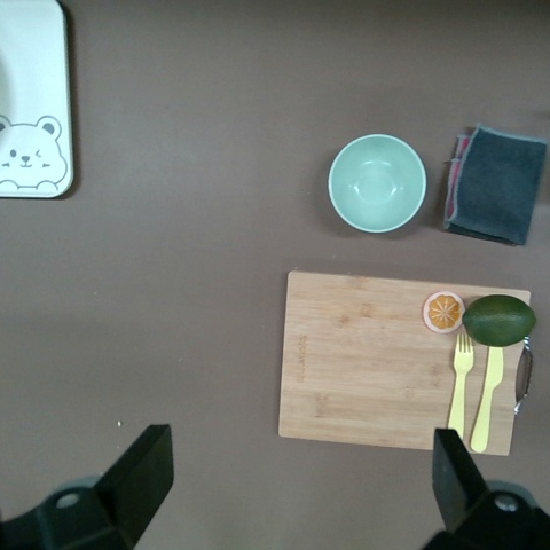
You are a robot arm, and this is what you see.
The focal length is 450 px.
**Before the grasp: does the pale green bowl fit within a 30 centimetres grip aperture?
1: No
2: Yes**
2

